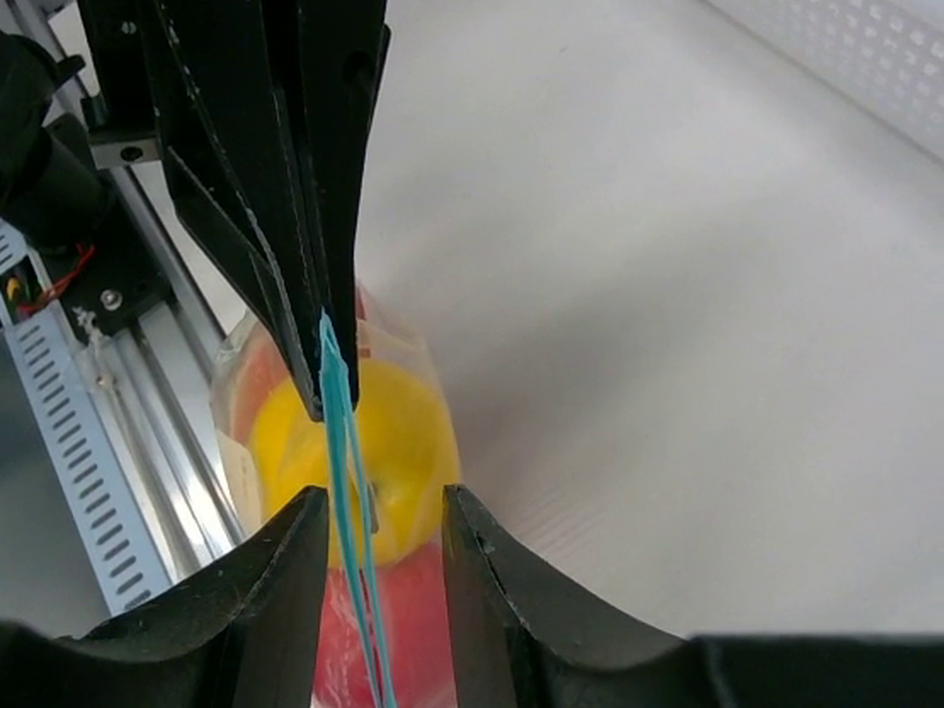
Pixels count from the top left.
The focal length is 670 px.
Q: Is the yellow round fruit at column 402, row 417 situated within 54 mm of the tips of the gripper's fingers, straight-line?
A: Nope
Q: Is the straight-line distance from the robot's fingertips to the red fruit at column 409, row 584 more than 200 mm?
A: Nope
